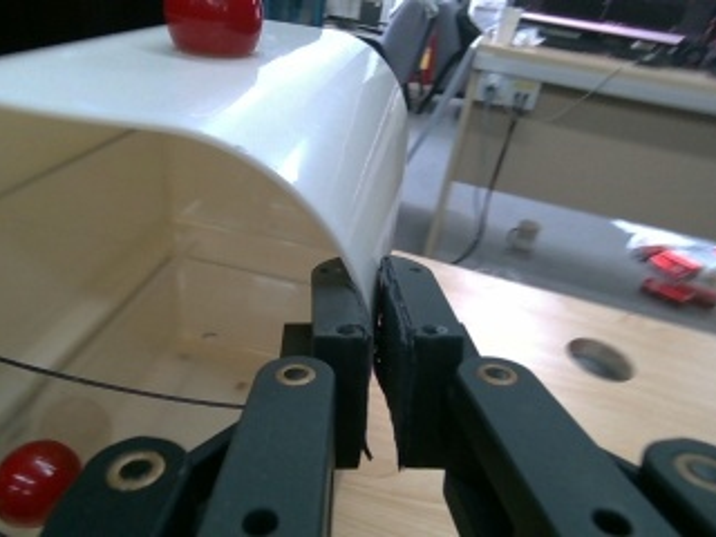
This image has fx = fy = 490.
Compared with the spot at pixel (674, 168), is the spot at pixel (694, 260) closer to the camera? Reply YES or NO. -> NO.
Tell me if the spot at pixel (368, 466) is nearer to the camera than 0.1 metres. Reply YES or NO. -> NO.
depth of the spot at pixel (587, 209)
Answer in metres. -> 1.52 metres or so.
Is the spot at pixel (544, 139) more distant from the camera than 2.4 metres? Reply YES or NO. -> NO.
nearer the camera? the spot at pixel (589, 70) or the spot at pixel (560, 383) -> The spot at pixel (560, 383) is nearer.
